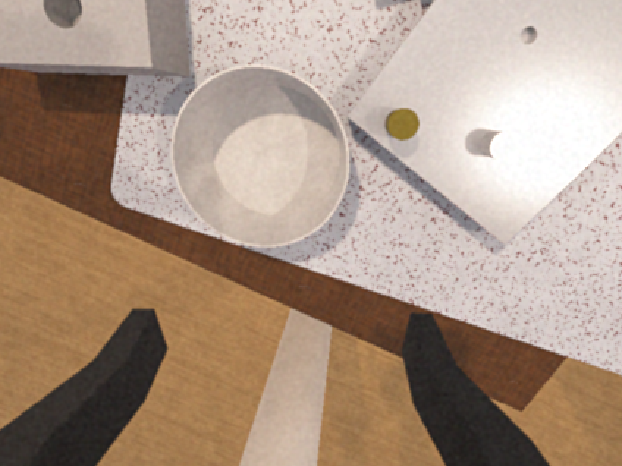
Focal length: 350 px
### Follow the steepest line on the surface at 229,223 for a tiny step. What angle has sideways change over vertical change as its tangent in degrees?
6

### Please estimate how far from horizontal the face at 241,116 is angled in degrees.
0

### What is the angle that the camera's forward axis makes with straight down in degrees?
20

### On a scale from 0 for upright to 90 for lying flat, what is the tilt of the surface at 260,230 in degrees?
8

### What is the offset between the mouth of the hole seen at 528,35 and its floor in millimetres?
6

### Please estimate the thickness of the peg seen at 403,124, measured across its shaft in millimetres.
20

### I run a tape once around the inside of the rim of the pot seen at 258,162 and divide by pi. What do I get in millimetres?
119

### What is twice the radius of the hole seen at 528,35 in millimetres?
11

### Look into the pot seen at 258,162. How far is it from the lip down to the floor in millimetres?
51

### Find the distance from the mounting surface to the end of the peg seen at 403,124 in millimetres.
23

